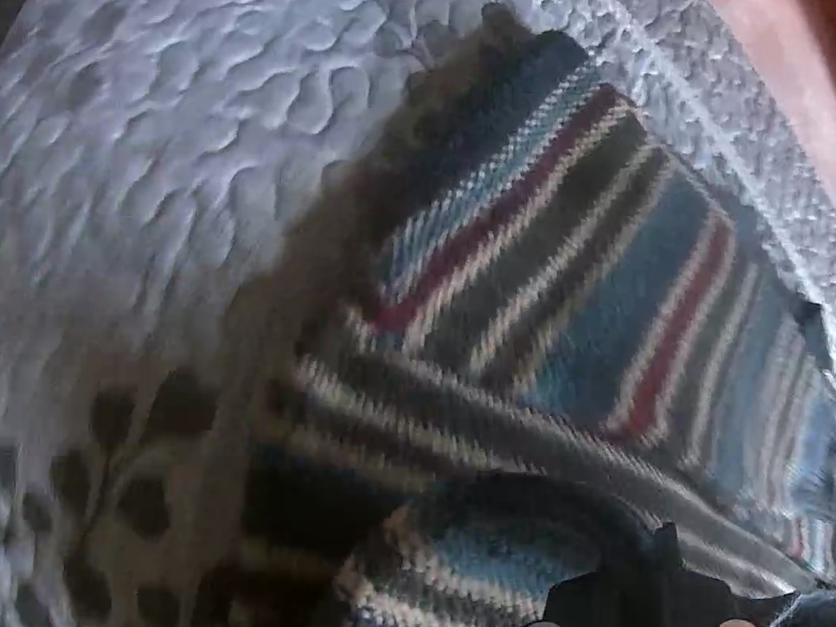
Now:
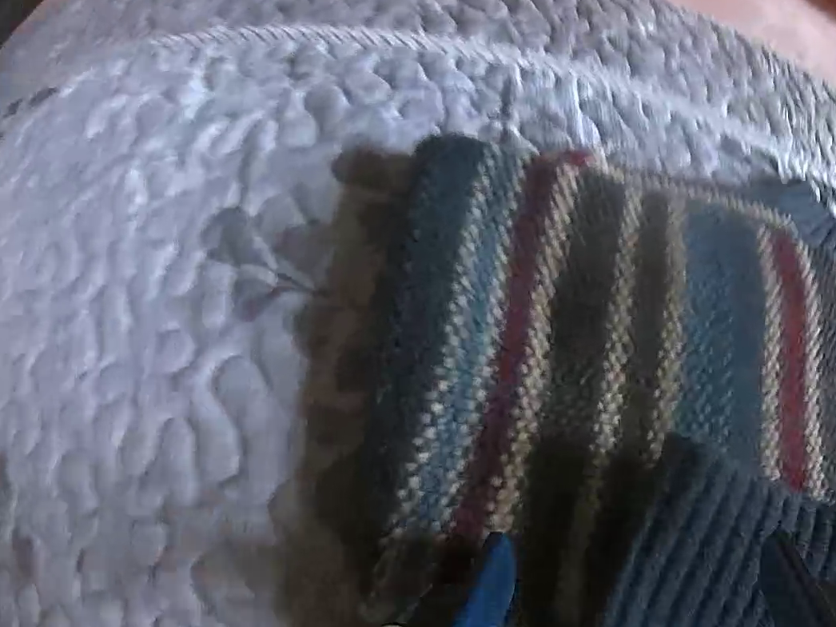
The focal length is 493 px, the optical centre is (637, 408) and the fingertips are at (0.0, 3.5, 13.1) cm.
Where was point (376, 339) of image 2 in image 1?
[448, 122]
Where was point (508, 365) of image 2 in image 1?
[531, 182]
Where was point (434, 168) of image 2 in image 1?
[549, 50]
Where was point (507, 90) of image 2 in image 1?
[608, 36]
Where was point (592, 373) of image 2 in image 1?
[573, 219]
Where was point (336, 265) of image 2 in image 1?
[450, 62]
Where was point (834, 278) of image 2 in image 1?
[743, 273]
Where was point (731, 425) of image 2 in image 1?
[636, 303]
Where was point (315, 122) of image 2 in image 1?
out of view
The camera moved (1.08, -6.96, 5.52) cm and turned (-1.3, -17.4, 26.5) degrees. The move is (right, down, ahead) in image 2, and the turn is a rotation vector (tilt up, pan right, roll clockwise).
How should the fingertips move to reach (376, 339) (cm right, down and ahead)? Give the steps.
Same point in image 1: (448, 122)
Lens distortion: too large to triangulate
Depth ≈ 14.0 cm
Right of the camera ≈ -8.3 cm
Down from the camera ≈ -2.2 cm
From the fingertips = (right, down, depth) - fingertips = (-8.3, -2.2, 14.0) - (0.0, 3.5, 13.1) = (-8.3, -5.7, 0.9) cm
Between the fingers? no
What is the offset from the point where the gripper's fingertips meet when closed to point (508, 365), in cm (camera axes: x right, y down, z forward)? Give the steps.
Same point in image 1: (531, 182)
Lens distortion: too large to triangulate
Depth ≈ 13.9 cm
Right of the camera = (x - centre x) * depth / focal length = (508 - 637) * 13.9 / 493 = -3.6 cm
Down from the camera = (y - centre y) * depth / focal length = (365 - 408) * 13.9 / 493 = -1.2 cm
From the fingertips = (right, down, depth) - fingertips = (-3.6, -1.2, 13.9) - (0.0, 3.5, 13.1) = (-3.6, -4.7, 0.8) cm
Between the fingers? no
